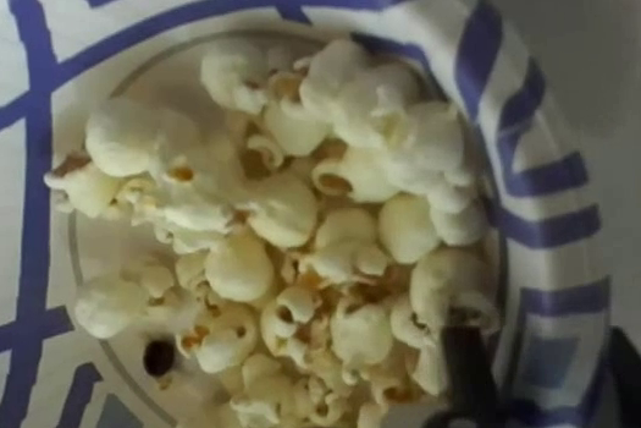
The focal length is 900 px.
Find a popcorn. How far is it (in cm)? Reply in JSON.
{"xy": [409, 237], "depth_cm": 17.1}
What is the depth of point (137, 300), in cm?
20.5
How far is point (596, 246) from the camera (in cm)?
14.7
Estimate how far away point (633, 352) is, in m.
0.15
